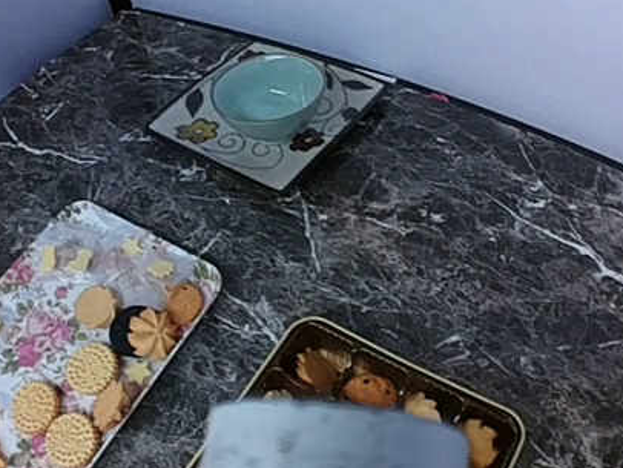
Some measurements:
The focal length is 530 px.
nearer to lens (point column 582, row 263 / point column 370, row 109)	Point column 582, row 263.
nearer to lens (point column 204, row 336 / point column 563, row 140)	Point column 204, row 336.
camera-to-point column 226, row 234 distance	19.7 inches.
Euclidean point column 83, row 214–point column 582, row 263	19.8 inches.
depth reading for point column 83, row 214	20.6 inches.
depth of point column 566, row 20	18.4 inches.
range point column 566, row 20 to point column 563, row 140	5.9 inches.
